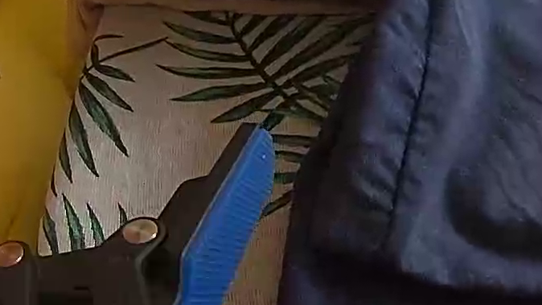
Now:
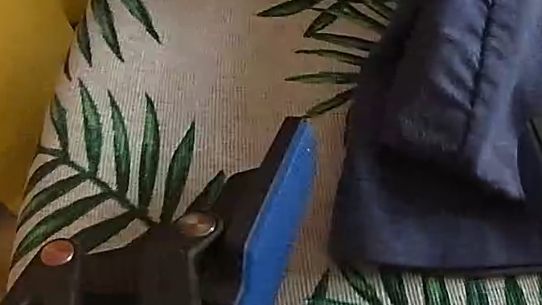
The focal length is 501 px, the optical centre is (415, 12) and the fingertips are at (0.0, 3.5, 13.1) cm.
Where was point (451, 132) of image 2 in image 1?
[373, 233]
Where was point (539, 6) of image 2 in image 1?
[478, 82]
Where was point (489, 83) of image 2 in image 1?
[411, 181]
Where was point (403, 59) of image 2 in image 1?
[327, 170]
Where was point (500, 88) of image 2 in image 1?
[425, 182]
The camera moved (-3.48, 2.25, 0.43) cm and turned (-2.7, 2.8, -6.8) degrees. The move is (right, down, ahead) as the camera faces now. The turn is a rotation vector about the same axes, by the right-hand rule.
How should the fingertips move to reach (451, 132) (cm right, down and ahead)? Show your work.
In image 1: (373, 233)
Lens distortion: significant, but it mostly cancels in the depth
Without the rotation = (373, 233) rotated by (2.7, -2.8, 6.8) degrees = (325, 199)
Shift in x = 325 - 451 = -126 px
Pixels from centre = 325 - 415 = -90 px
Depth = (focal length × move right - pixels from centre × move ahead) / shift = (501 × (-3.48) - (-90) × 0.43) / (-126) = (-1743.48 - (-38.7)) / (-126) = -1704.78 / (-126) = 13.5 cm
Right of the camera = (x - centre x) × depth / focal length = (451 - 415) × 13.5 / 501 = 1.0 cm
Down from the camera = (y - centre y) × depth / focal length = (132 - 12) × 13.5 / 501 = 3.2 cm
Offset = (right, down, depth) - fingertips = (1.0, 3.2, 13.5) - (0.0, 3.5, 13.1) = (1.0, -0.3, 0.4) cm
Is that point where the fingertips would close? yes
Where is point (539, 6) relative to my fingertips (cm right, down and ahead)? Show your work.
In image 1: (478, 82)
Lens distortion: small
Without the rotation = (478, 82) rotated by (2.7, -2.8, 6.8) degrees = (446, 63)
Shift in x = 446 - 539 = -93 px
Pixels from centre = 446 - 415 = 31 px
Depth = (focal length × move right - pixels from centre × move ahead) / shift = (501 × (-3.48) - 31 × 0.43) / (-93) = (-1743.48 - 13.33) / (-93) = -1756.81 / (-93) = 18.9 cm
Right of the camera = (x - centre x) × depth / focal length = (539 - 415) × 18.9 / 501 = 4.7 cm
Down from the camera = (y - centre y) × depth / focal length = (6 - 12) × 18.9 / 501 = -0.2 cm
Offset = (right, down, depth) - fingertips = (4.7, -0.2, 18.9) - (0.0, 3.5, 13.1) = (4.7, -3.7, 5.8) cm
Is that point where the fingertips would close? no
